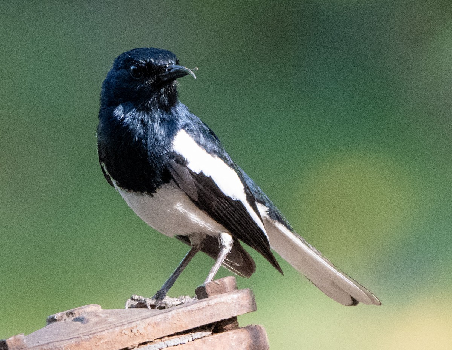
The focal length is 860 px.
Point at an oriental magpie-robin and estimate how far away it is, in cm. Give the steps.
Pixel: (194, 178)
Endpoints: (104, 81), (341, 303)
Size in pixels = √((341 − 104)² + (303 − 81)²) = 325 px
Actual size ≈ 16.0 cm
Depth = focal length × actual size / size in pixels = 860 × 16.0 / 325 = 42.3 cm
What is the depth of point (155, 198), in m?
0.419
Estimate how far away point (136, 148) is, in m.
0.407
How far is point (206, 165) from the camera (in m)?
0.427
